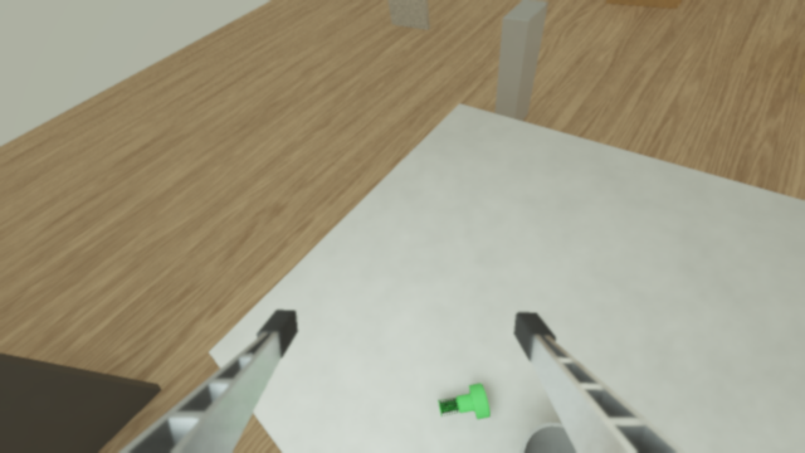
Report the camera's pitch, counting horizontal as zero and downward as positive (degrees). 53 degrees
